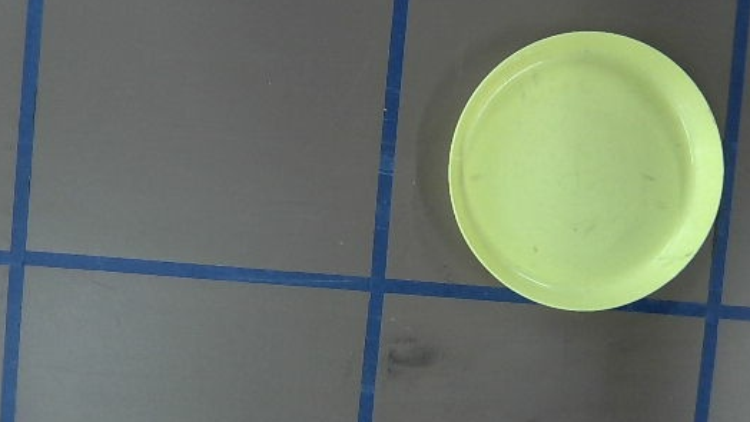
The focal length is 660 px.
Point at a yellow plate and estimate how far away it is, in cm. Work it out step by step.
Location: (586, 172)
Endpoints: (585, 32), (585, 309)
Span in pixels = 309 − 32 = 277 px
Physical span ≈ 18.6 cm
Distance from the camera = focal length × physical span / span in pixels = 660 × 18.6 / 277 = 44.3 cm
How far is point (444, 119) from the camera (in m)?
0.452
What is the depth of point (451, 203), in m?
0.455
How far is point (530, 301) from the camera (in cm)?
46.1
